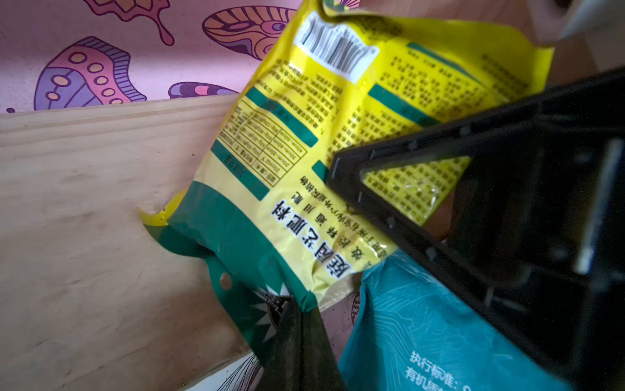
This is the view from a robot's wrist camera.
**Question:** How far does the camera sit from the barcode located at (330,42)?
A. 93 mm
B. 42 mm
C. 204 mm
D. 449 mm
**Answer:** A

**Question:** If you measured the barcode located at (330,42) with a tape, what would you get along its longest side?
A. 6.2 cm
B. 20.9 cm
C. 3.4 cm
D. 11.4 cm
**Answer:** C

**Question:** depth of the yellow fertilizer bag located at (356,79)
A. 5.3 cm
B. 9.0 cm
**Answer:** B

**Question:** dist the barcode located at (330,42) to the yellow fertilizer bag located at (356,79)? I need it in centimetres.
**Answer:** 1.9 cm

